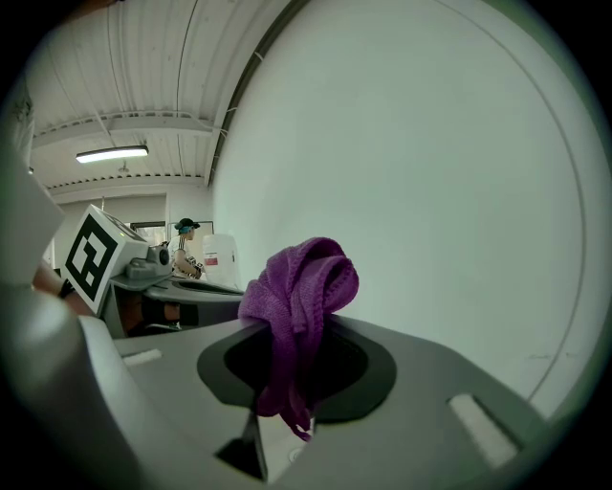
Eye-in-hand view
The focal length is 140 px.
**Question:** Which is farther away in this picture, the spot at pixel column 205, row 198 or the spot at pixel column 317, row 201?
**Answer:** The spot at pixel column 205, row 198

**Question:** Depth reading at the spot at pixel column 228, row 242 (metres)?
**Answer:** 1.188 meters

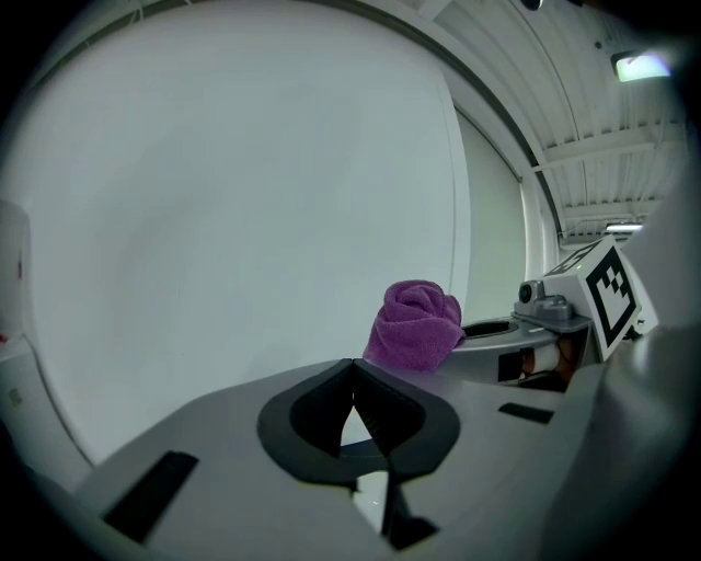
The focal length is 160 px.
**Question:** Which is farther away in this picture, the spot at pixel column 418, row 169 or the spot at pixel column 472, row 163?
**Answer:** The spot at pixel column 472, row 163

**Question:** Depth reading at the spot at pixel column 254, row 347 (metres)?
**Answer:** 0.273 meters

